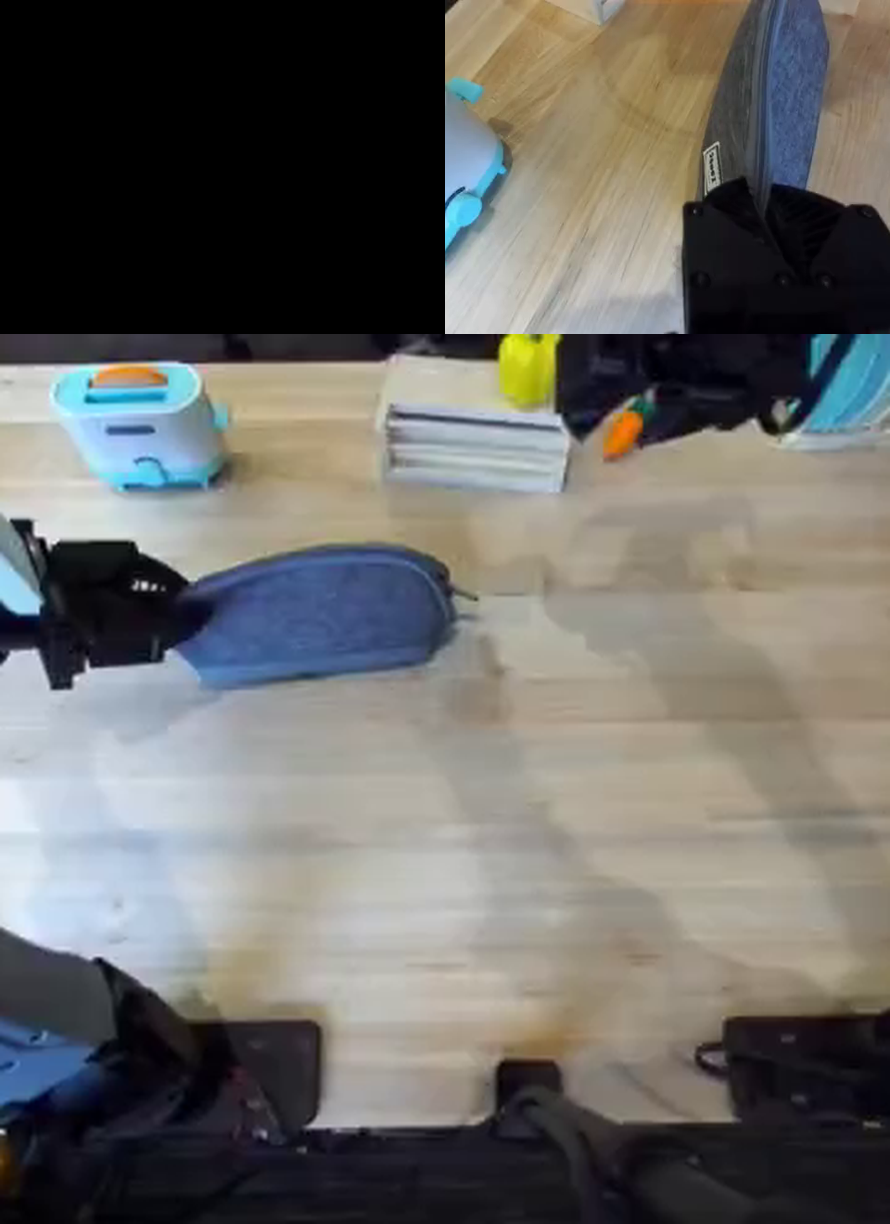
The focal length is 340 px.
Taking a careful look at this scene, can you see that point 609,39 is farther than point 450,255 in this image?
Yes

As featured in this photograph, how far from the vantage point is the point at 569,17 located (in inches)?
14.75

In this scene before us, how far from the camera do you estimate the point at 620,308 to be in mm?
247

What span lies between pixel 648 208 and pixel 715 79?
14.2cm

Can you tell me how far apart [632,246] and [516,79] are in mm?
210

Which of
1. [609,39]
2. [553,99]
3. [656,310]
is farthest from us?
[609,39]

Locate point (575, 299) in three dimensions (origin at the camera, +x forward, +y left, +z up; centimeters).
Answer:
(25.2, 6.8, -9.8)

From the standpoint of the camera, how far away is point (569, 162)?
301 mm

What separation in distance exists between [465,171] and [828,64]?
1.072 feet

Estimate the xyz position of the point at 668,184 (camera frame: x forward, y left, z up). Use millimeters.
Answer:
(284, -1, -14)

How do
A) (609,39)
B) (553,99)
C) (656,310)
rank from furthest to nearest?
(609,39), (553,99), (656,310)

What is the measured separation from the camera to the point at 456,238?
0.916ft

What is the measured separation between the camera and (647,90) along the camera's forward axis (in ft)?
1.069

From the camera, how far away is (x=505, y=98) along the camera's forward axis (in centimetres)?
33.5

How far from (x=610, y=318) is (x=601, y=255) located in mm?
46

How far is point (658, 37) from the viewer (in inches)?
13.91

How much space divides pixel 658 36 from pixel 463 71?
0.204m

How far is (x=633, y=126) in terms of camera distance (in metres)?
0.311

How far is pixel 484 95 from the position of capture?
0.338 m

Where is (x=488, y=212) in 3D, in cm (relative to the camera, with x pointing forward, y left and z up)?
(28.6, 15.0, -3.8)

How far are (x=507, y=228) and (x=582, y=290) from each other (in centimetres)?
8.3

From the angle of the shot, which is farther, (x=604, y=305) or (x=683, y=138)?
(x=683, y=138)
